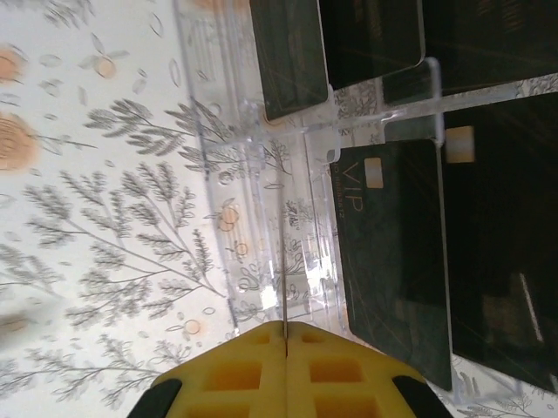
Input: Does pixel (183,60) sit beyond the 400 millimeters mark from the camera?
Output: No.
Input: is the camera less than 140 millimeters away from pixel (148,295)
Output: No.
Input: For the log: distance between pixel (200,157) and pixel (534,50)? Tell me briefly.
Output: Approximately 147 millimeters.
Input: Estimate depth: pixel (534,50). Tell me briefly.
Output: Around 86 millimeters.
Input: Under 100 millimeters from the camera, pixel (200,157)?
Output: No.
